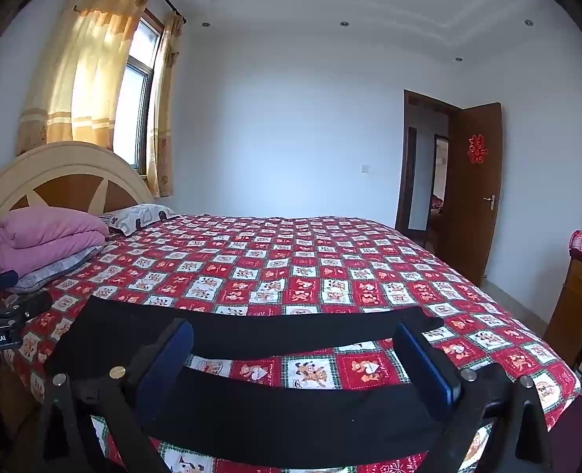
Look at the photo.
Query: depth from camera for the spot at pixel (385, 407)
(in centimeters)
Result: 25.9
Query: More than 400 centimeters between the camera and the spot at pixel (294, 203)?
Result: no
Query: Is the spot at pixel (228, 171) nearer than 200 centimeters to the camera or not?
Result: no
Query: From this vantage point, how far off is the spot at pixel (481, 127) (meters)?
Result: 1.865
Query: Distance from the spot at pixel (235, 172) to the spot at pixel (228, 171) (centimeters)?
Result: 8.7
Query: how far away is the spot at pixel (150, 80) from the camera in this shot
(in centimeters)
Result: 156.9
